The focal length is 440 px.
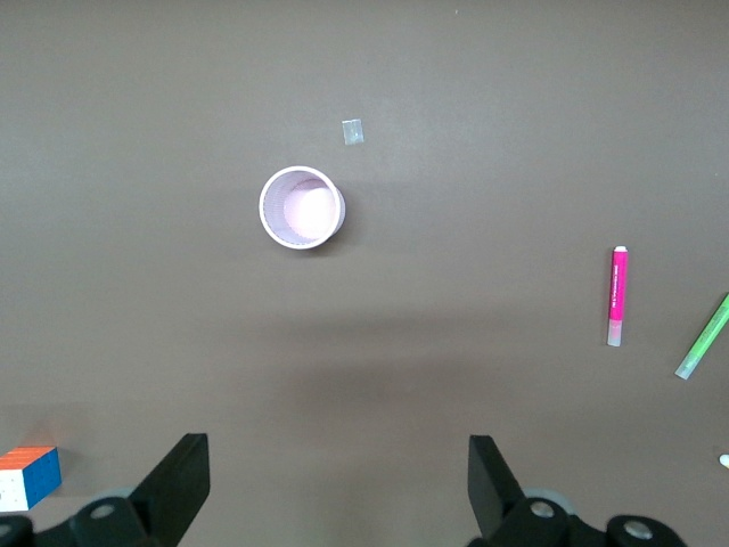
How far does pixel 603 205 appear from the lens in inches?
22.20

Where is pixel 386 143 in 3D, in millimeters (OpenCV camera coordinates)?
(24, -172, 561)

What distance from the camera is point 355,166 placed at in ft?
1.859

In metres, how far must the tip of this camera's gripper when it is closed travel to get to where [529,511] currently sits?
0.078

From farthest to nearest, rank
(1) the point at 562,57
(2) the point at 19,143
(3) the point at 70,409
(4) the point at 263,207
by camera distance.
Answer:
(3) the point at 70,409
(2) the point at 19,143
(1) the point at 562,57
(4) the point at 263,207

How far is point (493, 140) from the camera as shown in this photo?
1.825ft

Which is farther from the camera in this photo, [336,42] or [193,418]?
[193,418]

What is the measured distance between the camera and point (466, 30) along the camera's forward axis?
53.8 cm

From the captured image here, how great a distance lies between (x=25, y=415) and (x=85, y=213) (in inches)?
12.29

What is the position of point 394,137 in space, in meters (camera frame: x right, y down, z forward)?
(0.034, -0.179, 0.560)

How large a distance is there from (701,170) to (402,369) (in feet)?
1.506

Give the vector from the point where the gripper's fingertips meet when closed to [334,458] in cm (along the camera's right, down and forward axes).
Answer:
(-3.8, 19.5, 46.3)

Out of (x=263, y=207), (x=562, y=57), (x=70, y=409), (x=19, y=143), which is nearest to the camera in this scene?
(x=263, y=207)

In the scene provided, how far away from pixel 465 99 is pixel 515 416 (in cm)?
42.7

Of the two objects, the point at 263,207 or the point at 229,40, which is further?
the point at 229,40

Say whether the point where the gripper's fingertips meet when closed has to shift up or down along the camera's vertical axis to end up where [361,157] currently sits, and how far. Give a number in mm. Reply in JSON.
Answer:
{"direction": "up", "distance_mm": 216}

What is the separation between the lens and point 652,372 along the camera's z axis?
0.595m

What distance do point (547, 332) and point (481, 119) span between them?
0.292 m

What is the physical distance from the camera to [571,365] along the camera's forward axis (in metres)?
0.597

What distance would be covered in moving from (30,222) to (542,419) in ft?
2.461

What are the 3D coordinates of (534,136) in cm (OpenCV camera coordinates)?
(21.0, -17.9, 55.4)

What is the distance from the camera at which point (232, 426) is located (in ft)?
2.051

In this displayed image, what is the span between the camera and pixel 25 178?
583mm

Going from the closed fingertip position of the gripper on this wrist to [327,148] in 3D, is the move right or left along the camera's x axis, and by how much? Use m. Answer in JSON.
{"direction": "left", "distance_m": 0.042}

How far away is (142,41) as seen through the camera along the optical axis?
55.2 centimetres

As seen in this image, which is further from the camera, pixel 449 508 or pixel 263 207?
pixel 449 508

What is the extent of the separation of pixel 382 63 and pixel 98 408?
2.015ft
